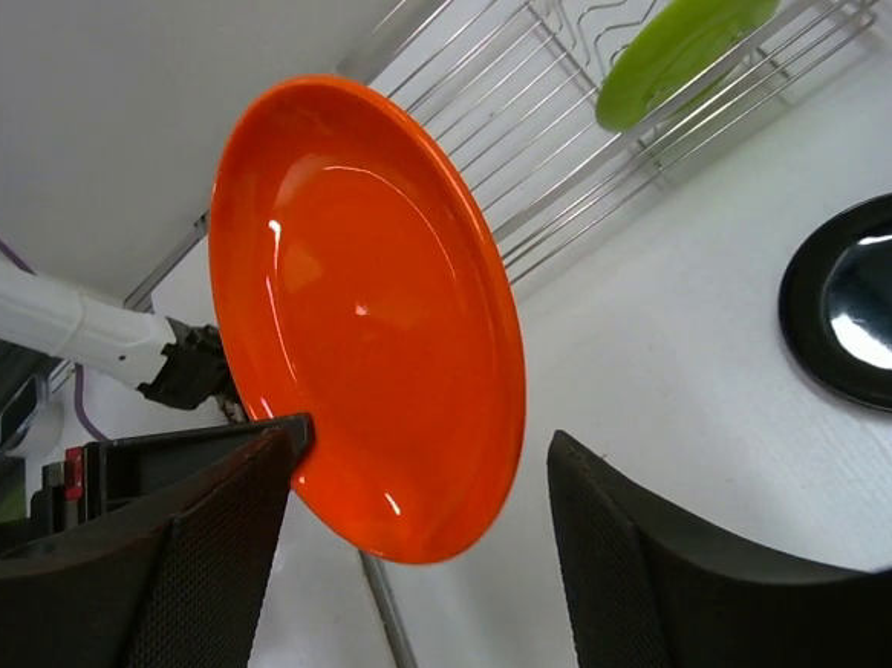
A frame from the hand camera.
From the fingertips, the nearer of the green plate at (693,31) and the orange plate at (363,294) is the orange plate.
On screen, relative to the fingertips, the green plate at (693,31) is higher.
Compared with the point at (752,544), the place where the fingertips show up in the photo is higher.
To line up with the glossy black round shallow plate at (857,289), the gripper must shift right.
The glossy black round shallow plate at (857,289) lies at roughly 16 in from the camera.
